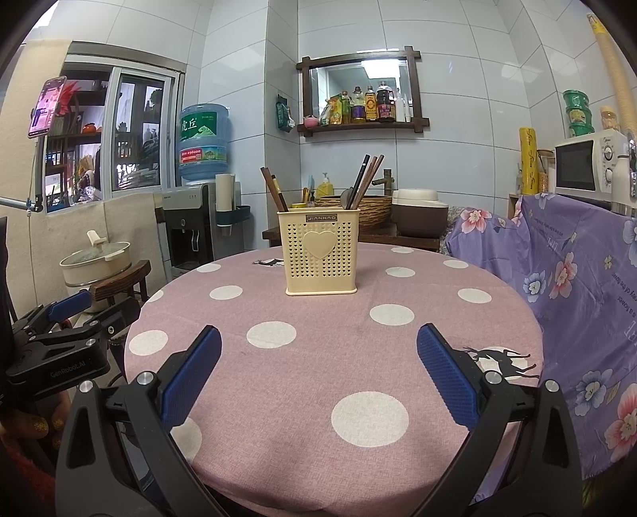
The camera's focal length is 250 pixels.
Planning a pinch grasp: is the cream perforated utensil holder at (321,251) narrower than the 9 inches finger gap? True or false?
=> true
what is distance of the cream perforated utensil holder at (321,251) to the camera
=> 16.9 inches
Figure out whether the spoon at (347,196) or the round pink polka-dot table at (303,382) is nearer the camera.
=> the round pink polka-dot table
